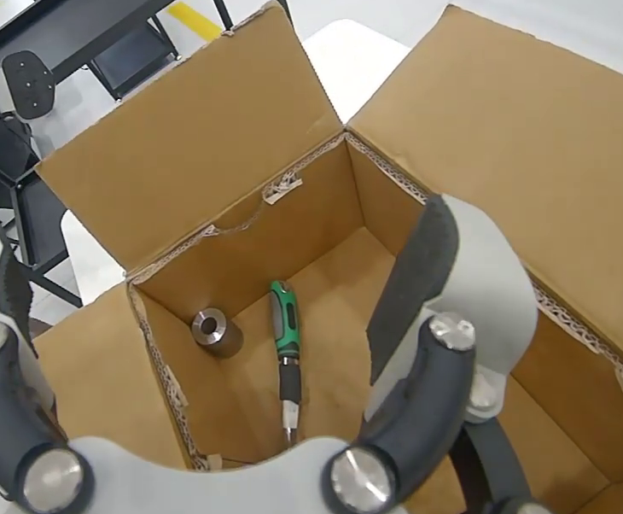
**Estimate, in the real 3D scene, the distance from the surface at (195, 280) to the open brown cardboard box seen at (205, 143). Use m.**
About 0.135 metres apart.

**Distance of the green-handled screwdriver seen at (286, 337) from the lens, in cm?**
It's about 42.2 centimetres away.

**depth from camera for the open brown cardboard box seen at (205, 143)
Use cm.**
31.6 centimetres from the camera.

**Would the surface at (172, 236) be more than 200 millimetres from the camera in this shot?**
Yep.

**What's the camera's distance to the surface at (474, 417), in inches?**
Depth: 3.6 inches.

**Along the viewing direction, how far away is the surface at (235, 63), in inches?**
Estimated at 11.6 inches.

